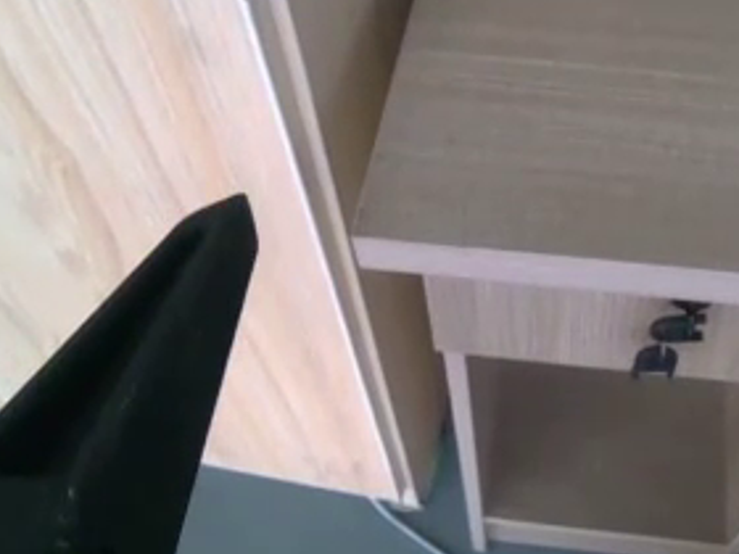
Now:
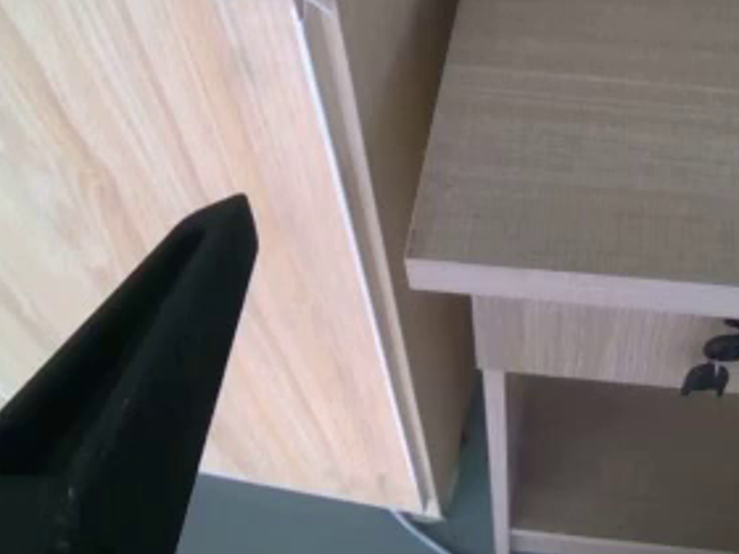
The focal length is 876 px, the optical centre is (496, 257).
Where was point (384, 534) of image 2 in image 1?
[363, 523]
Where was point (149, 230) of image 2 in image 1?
[114, 213]
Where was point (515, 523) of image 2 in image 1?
[490, 511]
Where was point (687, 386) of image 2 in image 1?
[636, 368]
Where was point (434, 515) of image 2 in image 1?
[411, 504]
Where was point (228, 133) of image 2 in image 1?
[183, 112]
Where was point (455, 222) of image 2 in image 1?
[404, 201]
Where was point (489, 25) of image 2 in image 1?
[448, 9]
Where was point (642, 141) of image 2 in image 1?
[593, 124]
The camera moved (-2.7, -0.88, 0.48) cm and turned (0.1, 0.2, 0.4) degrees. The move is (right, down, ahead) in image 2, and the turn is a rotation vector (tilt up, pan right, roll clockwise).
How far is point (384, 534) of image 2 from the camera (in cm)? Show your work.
In image 1: (363, 523)
Lens distortion: small
With the camera's turn undone = (363, 523) rotated by (-0.1, -0.2, -0.4) degrees = (362, 526)
Shift in x = 362 - 384 = -22 px
Pixels from centre = 362 - 496 = -134 px
Depth = (focal length · move right - pixels from centre · move ahead) / shift = (876 · (-2.7) - (-134) · 0.48) / (-22) = (-2365.2 - (-64.32)) / (-22) = -2300.88 / (-22) = 104.6 cm
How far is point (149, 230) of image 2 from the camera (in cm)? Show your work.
In image 1: (114, 213)
Lens distortion: small
With the camera's turn undone = (114, 213) rotated by (-0.1, -0.2, -0.4) degrees = (110, 217)
Shift in x = 110 - 149 = -39 px
Pixels from centre = 110 - 496 = -386 px
Depth = (focal length · move right - pixels from centre · move ahead) / shift = (876 · (-2.7) - (-386) · 0.48) / (-39) = (-2365.2 - (-185.28)) / (-39) = -2179.92 / (-39) = 55.9 cm
